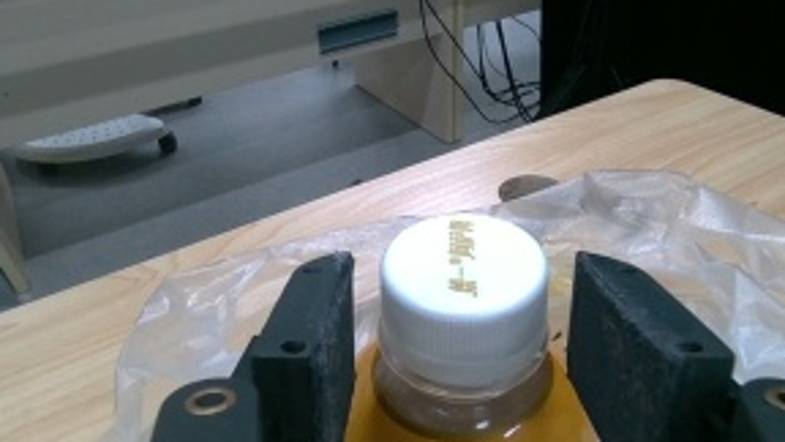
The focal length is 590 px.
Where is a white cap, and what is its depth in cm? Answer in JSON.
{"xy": [462, 266], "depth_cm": 10.3}
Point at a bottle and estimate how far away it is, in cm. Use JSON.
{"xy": [470, 440], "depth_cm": 10.9}
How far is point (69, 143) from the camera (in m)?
1.589
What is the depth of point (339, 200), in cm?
42.9
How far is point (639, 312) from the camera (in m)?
0.081
